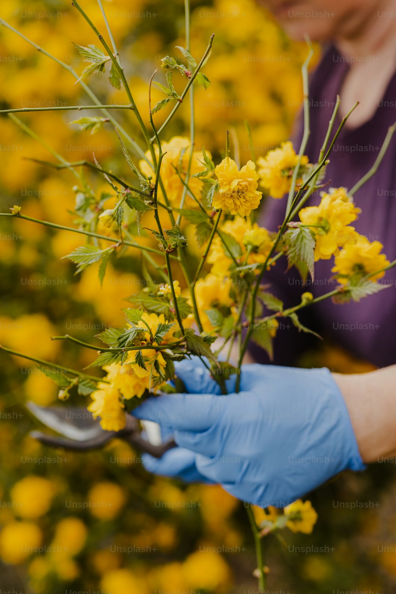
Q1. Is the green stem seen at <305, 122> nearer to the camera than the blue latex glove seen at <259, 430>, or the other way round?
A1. The green stem.

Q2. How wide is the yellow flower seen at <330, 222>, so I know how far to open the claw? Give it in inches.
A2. 2 inches.

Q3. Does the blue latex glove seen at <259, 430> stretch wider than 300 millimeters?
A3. No.

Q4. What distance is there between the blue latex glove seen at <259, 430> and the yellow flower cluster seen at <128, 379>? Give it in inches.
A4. 6 inches.

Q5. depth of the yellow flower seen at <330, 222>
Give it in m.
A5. 0.43 meters.

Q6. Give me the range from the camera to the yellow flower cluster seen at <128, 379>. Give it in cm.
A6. 44 centimeters.

